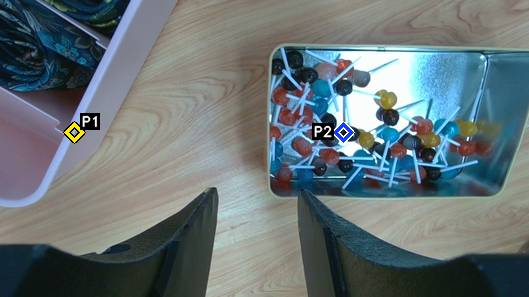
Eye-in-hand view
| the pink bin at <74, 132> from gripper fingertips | 12 centimeters. |
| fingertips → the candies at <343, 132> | 13 centimeters. |
